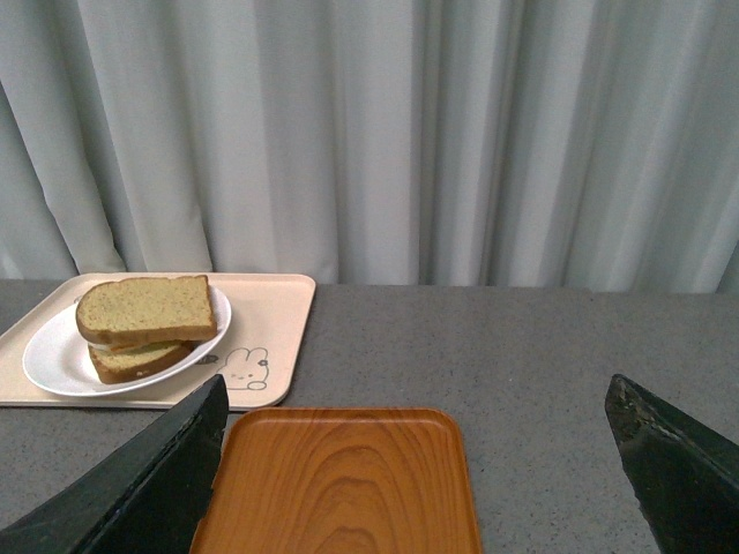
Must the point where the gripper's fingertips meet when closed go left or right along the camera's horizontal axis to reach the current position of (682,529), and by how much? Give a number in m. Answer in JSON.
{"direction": "right", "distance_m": 0.046}

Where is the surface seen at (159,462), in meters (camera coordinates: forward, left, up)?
(0.073, 0.034, -0.029)

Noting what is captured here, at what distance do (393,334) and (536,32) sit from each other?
0.407m

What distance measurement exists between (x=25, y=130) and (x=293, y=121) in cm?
33.0

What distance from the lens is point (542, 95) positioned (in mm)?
574

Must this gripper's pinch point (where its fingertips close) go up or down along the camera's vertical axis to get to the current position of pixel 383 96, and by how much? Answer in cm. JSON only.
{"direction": "up", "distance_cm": 24.9}

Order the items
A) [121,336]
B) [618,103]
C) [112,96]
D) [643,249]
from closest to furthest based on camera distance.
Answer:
[121,336]
[112,96]
[618,103]
[643,249]

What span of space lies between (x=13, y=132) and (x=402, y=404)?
23.41 inches

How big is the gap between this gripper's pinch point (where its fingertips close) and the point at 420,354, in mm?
457

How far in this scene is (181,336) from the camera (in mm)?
494

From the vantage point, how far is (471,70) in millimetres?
558

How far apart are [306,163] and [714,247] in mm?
579

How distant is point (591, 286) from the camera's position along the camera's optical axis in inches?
27.50

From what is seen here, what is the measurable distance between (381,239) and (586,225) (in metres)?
0.299

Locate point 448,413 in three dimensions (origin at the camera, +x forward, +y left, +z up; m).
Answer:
(0.468, -0.080, -0.134)

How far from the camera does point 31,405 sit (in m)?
0.483

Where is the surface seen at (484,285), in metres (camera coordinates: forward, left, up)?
(0.707, -0.176, -0.005)

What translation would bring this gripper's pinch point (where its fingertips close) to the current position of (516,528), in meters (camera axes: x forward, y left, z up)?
(0.263, -0.109, -0.173)

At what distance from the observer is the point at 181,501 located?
80mm

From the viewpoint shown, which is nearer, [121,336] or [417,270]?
[121,336]

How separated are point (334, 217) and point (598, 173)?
37.0cm

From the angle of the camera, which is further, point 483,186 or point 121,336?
point 483,186

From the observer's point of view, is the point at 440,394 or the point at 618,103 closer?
the point at 440,394

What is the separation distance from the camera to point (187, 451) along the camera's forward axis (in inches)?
3.18

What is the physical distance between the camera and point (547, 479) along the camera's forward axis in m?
0.400

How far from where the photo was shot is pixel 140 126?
1.857ft

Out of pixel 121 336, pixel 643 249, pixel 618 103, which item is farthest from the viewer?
pixel 643 249
